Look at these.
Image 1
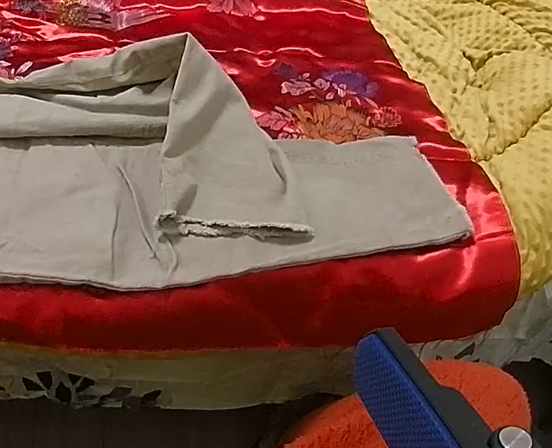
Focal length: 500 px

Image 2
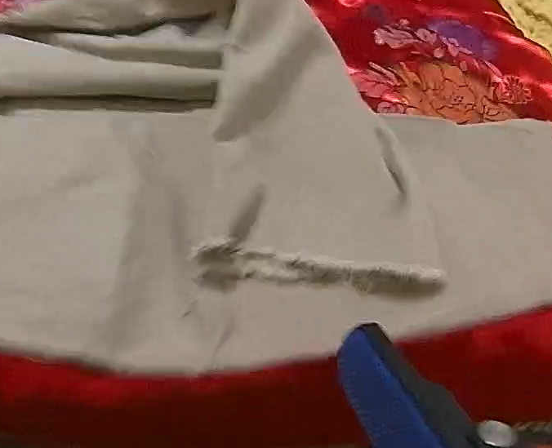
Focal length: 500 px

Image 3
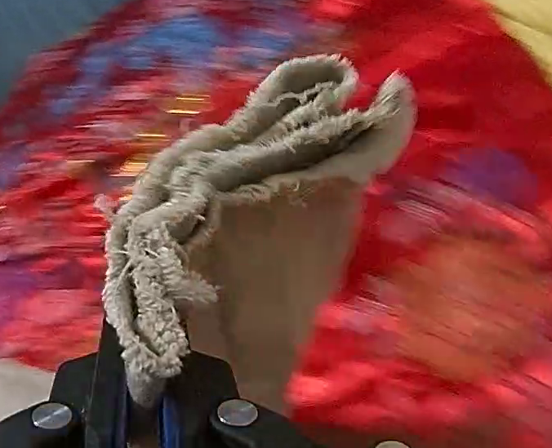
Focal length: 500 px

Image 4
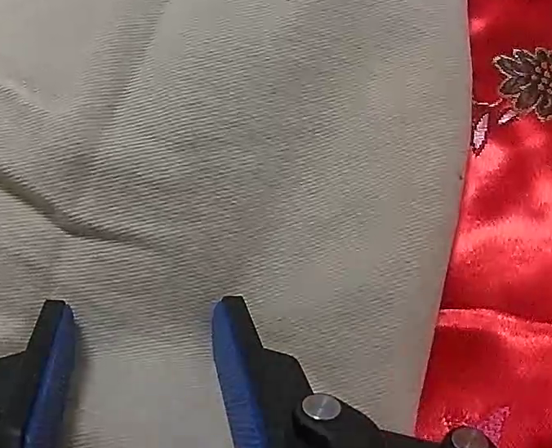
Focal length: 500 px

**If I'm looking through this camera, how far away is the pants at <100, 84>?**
0.112 m

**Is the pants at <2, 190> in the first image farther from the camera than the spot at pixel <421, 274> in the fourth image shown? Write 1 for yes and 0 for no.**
1

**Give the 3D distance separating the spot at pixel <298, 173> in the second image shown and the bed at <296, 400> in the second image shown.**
0.120 m

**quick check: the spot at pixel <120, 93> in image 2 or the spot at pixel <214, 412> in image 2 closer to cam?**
the spot at pixel <214, 412> in image 2

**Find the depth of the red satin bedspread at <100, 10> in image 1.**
0.728 m

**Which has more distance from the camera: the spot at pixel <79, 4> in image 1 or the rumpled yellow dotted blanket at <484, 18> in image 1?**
the rumpled yellow dotted blanket at <484, 18> in image 1

